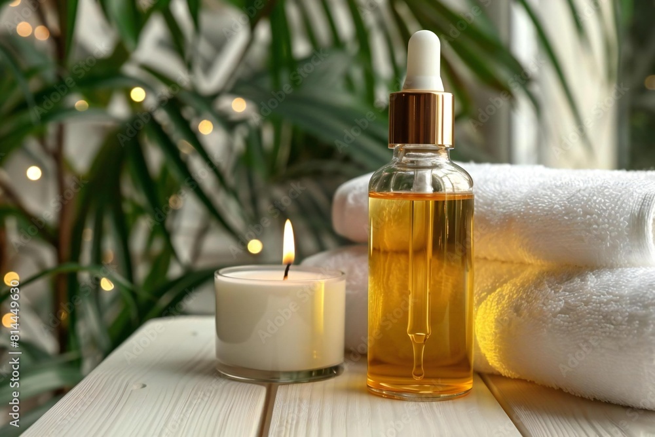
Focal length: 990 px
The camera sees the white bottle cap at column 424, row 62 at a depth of 327 mm.
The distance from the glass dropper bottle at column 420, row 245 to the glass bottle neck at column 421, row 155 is 31 mm.
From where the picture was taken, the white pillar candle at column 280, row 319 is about 346 mm away.
